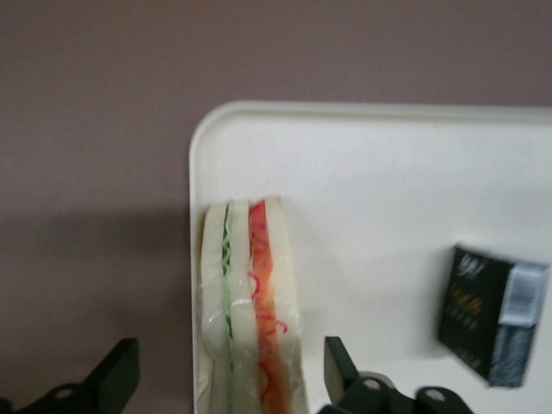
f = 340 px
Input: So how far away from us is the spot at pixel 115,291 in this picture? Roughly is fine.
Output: 22 centimeters
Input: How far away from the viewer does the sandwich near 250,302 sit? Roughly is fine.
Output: 17 centimeters
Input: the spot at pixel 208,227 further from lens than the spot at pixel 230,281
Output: yes
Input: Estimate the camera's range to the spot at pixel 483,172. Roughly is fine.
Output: 23 centimeters
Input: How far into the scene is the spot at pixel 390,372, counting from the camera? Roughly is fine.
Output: 24 centimeters
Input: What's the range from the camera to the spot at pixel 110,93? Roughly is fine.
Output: 21 centimeters
